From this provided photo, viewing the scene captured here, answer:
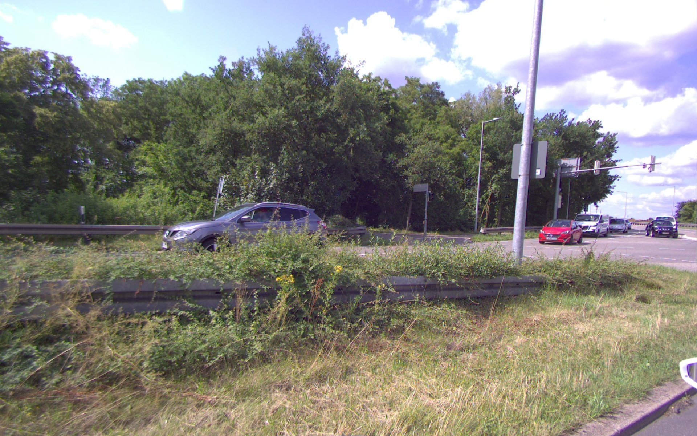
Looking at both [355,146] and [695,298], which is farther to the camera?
[355,146]

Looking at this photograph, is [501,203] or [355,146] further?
[501,203]

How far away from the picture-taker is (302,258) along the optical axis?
3.77 metres

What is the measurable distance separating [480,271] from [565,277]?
2312 millimetres

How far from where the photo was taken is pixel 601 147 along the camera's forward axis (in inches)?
1456

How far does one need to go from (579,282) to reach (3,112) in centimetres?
1855

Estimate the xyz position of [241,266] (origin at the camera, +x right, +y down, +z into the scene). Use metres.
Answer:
(-1.06, 0.43, 3.46)

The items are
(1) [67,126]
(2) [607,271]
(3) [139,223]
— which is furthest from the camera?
(1) [67,126]

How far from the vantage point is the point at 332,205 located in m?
19.3

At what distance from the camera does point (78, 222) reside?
11.7 meters

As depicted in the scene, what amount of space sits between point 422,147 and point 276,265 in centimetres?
2378

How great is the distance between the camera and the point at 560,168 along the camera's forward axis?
3268cm

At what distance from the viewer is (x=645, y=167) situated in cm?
2764

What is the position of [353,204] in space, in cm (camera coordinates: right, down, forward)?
(21, -161, 3609)

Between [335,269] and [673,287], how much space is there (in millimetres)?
7786

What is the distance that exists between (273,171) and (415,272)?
47.5ft

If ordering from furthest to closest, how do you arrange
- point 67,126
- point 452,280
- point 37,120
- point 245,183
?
point 67,126
point 37,120
point 245,183
point 452,280

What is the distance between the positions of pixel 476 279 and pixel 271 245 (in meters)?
3.02

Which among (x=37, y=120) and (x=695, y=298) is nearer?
(x=695, y=298)

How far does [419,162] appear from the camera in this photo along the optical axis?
25.8 metres

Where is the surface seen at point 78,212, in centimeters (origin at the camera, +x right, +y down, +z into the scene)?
(-895, -24, 1175)

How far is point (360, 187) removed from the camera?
28988 millimetres

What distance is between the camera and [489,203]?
38.0m
